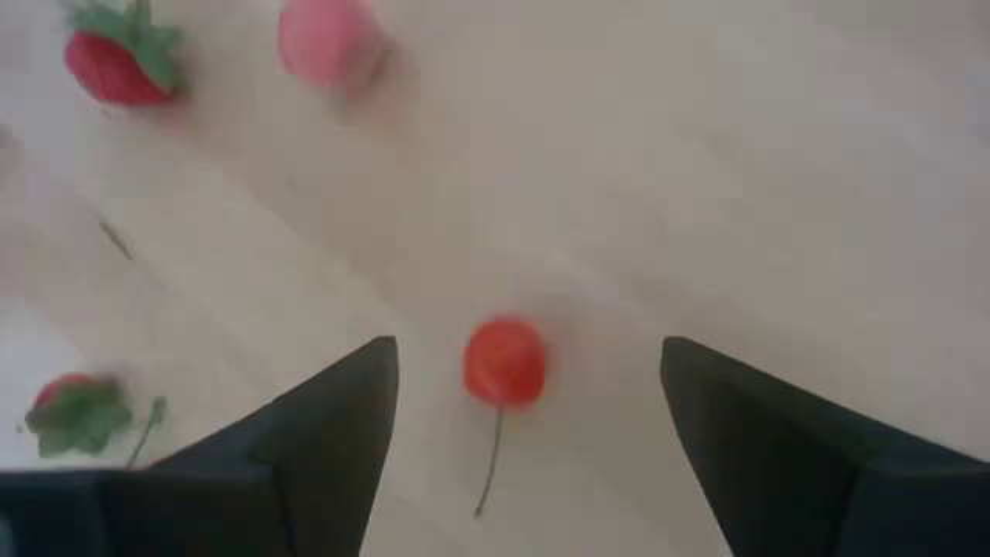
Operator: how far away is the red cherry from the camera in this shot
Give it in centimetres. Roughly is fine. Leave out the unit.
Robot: 14
